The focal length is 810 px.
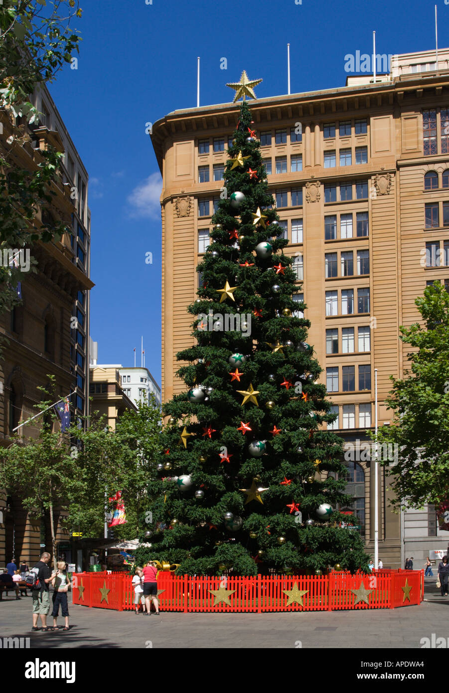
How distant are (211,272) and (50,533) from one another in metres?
36.4

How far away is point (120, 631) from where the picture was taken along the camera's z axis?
65.1 feet

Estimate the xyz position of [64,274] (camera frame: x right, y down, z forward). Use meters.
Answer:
(-12.39, -5.54, 63.03)

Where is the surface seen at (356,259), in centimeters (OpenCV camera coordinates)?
(1102, -722, 6794)

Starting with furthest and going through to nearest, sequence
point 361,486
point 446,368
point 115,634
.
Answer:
point 361,486 → point 446,368 → point 115,634

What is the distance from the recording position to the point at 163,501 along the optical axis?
92.2 ft

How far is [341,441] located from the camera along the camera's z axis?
2878cm

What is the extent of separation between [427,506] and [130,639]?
45.8 meters

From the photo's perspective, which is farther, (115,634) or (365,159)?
(365,159)

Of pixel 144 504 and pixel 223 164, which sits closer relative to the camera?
pixel 144 504

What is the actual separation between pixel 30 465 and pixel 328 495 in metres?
22.7

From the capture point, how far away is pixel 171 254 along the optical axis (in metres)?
72.8

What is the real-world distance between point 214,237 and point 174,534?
427 inches

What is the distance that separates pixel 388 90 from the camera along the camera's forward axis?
2653 inches

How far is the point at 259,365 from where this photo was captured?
2809 centimetres

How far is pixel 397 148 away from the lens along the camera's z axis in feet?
223

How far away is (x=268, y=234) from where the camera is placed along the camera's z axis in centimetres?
2978

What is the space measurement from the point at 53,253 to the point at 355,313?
24747mm

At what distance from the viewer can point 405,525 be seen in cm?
6112

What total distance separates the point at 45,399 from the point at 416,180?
114ft

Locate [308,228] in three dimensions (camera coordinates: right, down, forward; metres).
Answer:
(7.13, -10.03, 69.31)

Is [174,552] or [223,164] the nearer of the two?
[174,552]

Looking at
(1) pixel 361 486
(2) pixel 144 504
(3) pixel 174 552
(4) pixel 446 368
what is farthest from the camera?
(1) pixel 361 486
